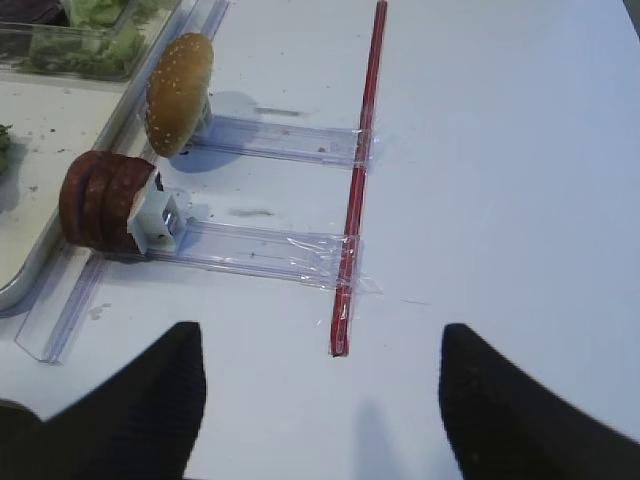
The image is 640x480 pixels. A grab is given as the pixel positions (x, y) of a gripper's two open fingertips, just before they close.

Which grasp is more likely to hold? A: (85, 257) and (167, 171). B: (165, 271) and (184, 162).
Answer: A

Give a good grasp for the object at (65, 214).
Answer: [[46, 240], [184, 185]]

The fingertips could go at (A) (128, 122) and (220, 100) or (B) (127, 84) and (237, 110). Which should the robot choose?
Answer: B

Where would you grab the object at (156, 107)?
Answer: [[137, 88], [229, 103]]

